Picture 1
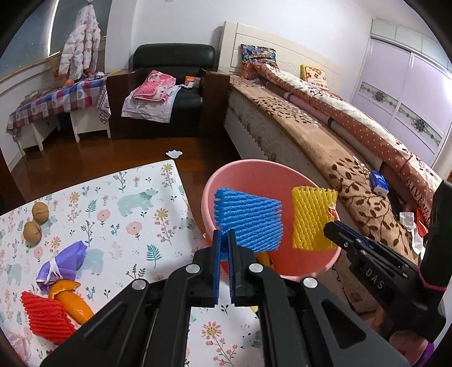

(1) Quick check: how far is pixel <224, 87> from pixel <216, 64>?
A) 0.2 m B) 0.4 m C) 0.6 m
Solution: C) 0.6 m
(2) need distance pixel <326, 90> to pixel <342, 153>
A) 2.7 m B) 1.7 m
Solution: B) 1.7 m
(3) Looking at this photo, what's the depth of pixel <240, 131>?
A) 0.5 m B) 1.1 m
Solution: B) 1.1 m
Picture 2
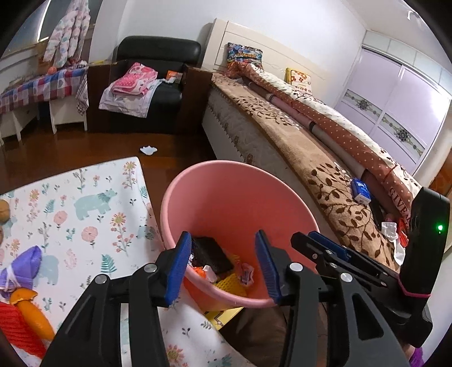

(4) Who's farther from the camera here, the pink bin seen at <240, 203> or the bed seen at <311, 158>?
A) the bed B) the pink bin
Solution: A) the bed
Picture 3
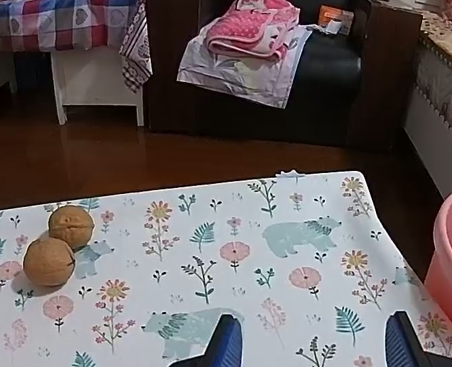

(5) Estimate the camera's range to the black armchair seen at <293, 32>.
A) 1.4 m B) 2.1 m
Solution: A) 1.4 m
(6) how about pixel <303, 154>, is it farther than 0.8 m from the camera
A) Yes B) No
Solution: A) Yes
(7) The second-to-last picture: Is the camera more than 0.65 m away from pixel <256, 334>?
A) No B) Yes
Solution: A) No
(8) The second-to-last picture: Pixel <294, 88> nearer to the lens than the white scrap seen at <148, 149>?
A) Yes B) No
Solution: A) Yes
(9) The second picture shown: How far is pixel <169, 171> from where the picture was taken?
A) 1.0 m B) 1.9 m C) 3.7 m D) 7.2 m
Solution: A) 1.0 m
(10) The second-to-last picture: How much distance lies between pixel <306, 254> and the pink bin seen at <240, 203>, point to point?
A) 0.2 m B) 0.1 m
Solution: A) 0.2 m
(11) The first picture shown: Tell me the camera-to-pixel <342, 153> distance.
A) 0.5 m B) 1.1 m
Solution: A) 0.5 m
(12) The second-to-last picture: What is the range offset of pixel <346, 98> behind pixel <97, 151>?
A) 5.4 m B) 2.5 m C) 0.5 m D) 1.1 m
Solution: D) 1.1 m
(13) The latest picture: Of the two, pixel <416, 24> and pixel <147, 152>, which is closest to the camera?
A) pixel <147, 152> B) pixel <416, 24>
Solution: B) pixel <416, 24>
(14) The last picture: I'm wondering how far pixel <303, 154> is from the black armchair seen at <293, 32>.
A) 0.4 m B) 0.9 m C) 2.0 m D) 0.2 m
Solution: A) 0.4 m
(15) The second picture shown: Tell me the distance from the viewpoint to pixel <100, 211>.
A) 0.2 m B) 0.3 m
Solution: A) 0.2 m
